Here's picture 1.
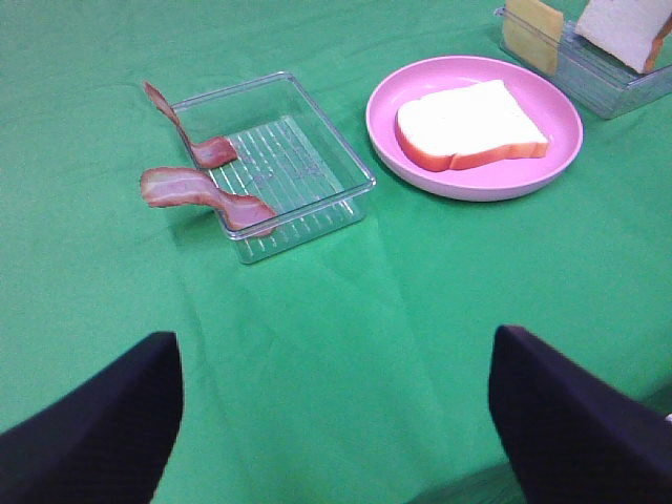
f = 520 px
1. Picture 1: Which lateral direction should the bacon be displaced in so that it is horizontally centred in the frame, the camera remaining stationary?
right
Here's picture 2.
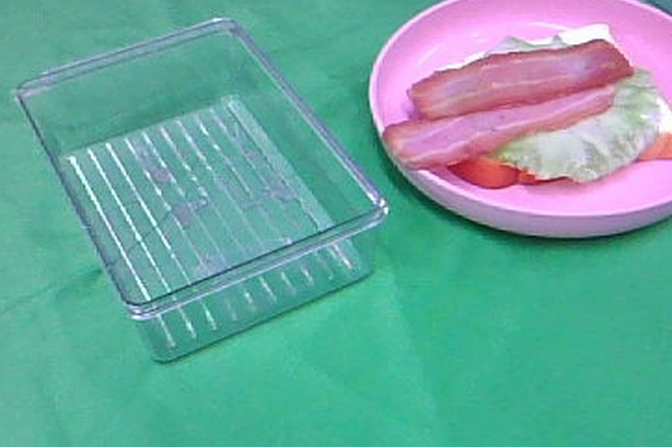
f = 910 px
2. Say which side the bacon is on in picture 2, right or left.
right
